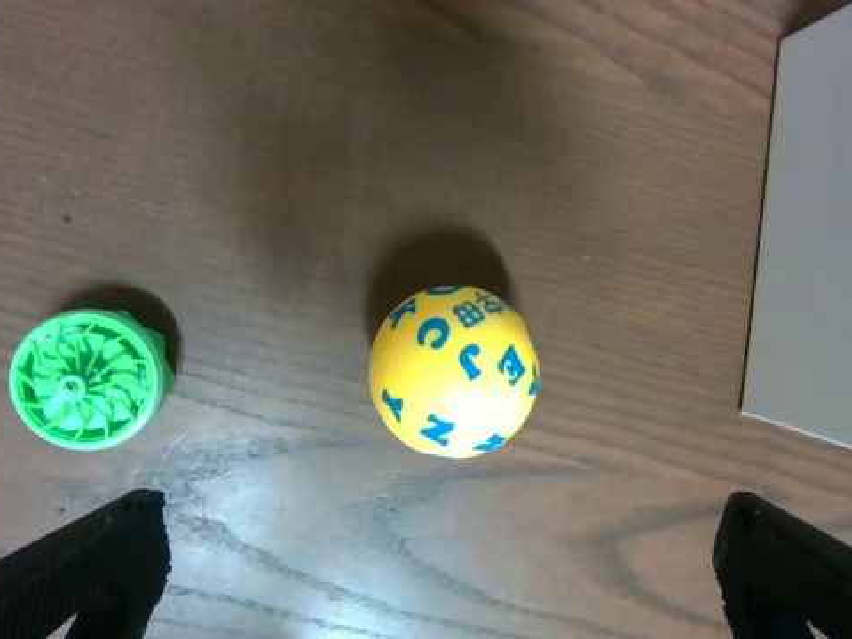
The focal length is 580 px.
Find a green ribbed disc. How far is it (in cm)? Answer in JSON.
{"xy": [89, 377], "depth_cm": 20.5}
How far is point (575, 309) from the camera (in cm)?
27.0
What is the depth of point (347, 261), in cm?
24.8
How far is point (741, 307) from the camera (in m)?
0.287
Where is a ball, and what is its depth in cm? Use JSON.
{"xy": [451, 371], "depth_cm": 19.6}
